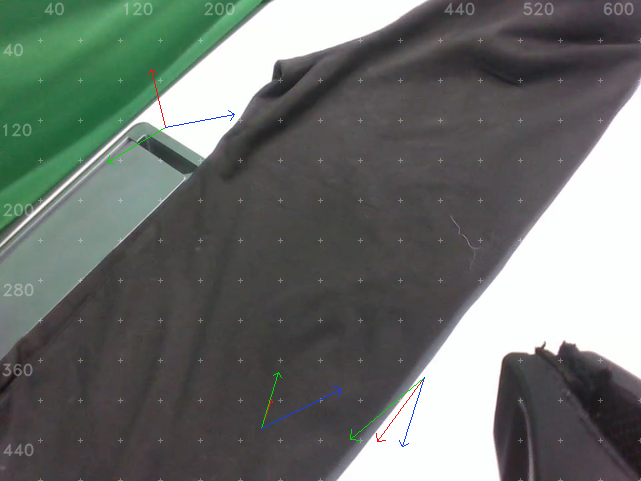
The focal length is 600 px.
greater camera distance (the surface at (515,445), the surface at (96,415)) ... surface at (96,415)
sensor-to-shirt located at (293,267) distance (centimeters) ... 43.0
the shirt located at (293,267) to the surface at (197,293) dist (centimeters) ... 7.2
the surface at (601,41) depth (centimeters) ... 47.0
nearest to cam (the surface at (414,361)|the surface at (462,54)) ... surface at (414,361)
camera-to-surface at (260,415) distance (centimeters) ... 37.4
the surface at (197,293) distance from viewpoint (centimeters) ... 43.5
